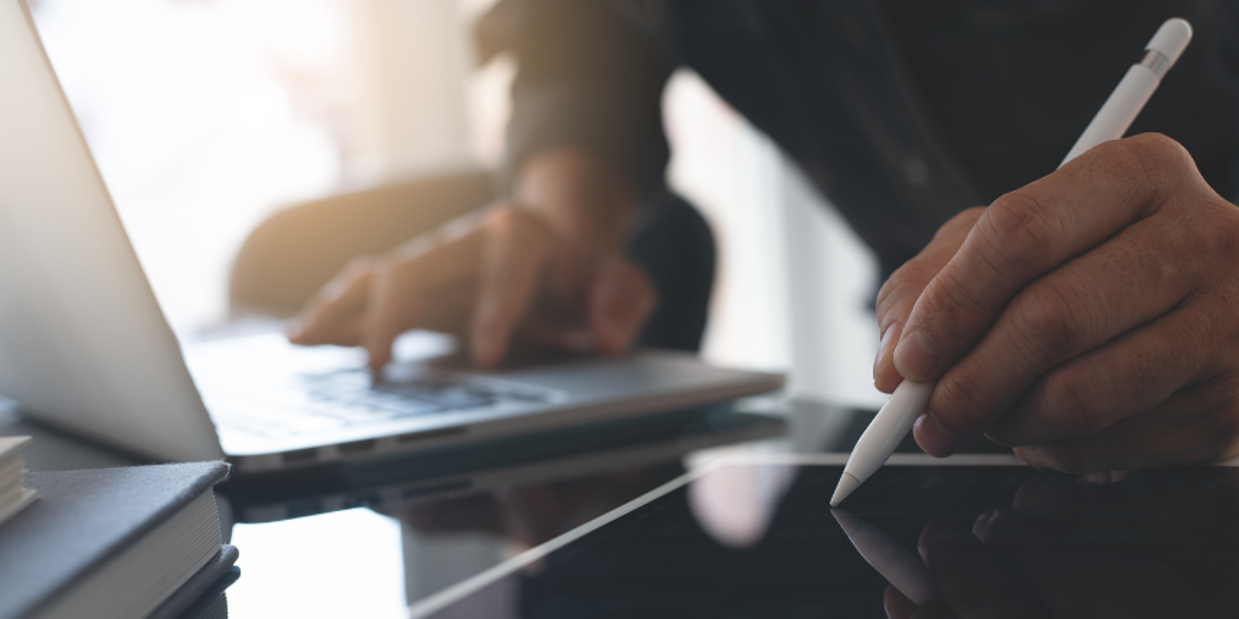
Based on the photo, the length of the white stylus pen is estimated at 15.8 cm.
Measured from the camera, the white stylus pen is 25.9 cm away.
